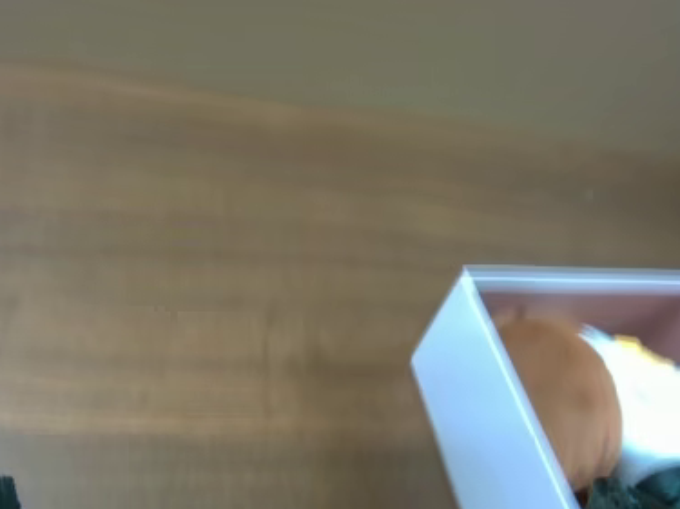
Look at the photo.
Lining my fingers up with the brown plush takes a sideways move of 14.2 cm right.
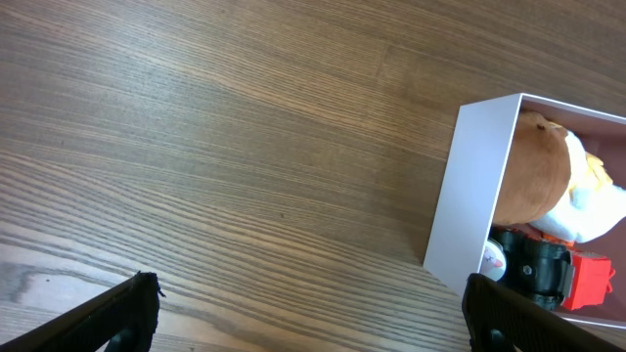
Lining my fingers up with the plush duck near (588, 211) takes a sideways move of 27.2 cm right.
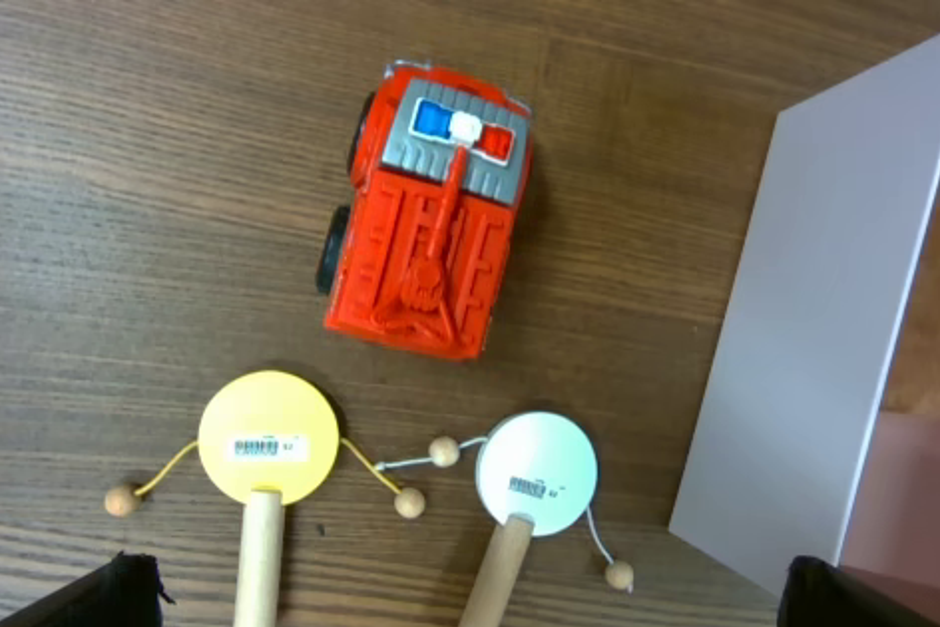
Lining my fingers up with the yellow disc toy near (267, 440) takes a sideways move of 7.5 cm left.
